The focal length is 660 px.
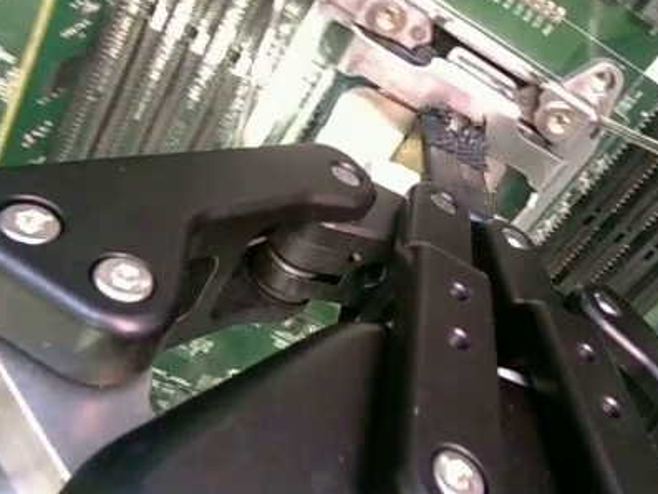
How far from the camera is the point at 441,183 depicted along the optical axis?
0.126 meters

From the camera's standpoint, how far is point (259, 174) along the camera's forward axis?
0.101 metres

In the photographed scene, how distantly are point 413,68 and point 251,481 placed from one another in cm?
10.3

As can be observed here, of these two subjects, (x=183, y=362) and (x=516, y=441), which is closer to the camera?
(x=516, y=441)

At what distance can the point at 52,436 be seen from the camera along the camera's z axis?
0.218 ft

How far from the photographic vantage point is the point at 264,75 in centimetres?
15.2

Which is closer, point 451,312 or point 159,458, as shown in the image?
point 159,458

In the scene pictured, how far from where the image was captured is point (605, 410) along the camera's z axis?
0.272 feet

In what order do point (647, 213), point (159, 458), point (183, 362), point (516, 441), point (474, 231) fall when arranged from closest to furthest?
point (159, 458) → point (516, 441) → point (474, 231) → point (647, 213) → point (183, 362)

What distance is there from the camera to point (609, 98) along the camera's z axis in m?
0.148

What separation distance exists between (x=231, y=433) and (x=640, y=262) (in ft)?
0.459

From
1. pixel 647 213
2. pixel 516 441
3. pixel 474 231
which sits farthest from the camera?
pixel 647 213

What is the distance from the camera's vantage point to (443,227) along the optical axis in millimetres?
110

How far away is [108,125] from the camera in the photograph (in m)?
0.161

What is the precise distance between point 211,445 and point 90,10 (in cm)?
10.4

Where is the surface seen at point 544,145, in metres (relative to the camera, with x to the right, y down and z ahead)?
(0.051, -0.024, 0.151)

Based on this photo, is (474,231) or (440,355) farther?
(474,231)

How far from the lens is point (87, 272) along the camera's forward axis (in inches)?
2.79

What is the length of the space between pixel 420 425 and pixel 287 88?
0.104 meters

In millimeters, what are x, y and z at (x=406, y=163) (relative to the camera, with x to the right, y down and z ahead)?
(18, -20, 152)

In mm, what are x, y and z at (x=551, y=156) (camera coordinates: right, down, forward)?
(53, -22, 152)

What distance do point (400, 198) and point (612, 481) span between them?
6.8cm
